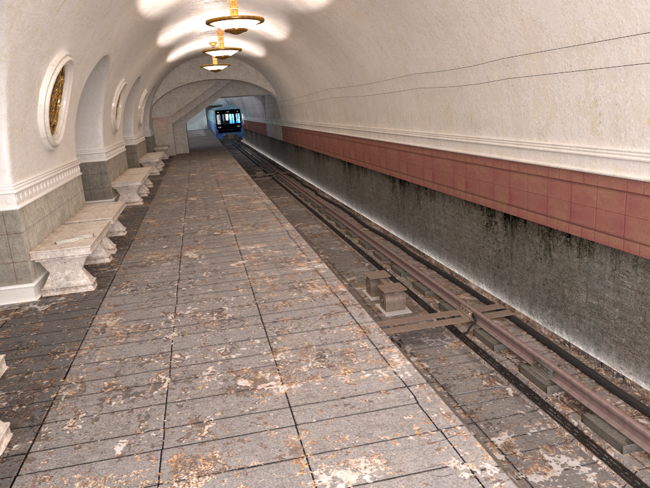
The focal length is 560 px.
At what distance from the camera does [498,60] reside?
6623 mm

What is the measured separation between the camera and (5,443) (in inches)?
129

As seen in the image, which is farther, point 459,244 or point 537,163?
point 459,244

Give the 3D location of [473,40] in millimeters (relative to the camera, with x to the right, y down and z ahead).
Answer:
(1822, -2502, 6922)

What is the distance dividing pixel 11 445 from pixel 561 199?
5.43 m

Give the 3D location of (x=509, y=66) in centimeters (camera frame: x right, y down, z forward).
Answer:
(212, -204, 646)

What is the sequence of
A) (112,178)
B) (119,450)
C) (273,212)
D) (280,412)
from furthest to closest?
(112,178) → (273,212) → (280,412) → (119,450)

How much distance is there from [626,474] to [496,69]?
15.0 ft

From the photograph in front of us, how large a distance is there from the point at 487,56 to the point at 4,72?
5222 millimetres

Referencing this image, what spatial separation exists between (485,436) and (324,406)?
2.21 m

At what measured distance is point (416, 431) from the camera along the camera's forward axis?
3137 millimetres

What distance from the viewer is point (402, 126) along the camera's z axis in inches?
410

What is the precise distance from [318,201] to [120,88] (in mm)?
5940

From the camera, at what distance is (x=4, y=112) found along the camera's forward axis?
5418 mm

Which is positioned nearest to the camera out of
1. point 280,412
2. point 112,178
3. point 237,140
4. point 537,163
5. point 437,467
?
point 437,467

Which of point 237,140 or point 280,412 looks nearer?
point 280,412

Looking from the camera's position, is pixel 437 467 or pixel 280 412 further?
pixel 280 412

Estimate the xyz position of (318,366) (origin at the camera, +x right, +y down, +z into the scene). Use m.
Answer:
(-0.04, 0.87, 3.99)

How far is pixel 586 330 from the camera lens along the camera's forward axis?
19.9 feet

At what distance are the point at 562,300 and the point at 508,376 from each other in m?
1.19

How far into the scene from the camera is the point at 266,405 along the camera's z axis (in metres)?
3.53

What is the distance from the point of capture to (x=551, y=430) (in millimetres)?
5005

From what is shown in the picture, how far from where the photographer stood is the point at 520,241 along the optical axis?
7124 mm
